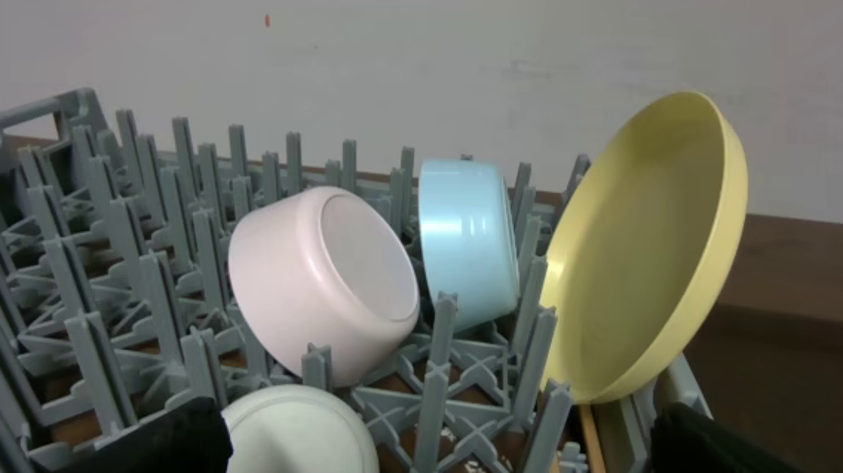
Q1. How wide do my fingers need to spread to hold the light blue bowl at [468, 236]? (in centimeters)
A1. 5.5 cm

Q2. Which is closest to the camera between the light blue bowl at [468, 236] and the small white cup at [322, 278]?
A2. The small white cup

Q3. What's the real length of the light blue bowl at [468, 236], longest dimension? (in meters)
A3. 0.102 m

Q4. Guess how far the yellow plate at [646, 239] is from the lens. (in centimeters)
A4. 28.1 cm

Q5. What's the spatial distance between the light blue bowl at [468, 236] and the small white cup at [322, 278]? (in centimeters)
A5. 8.8 cm

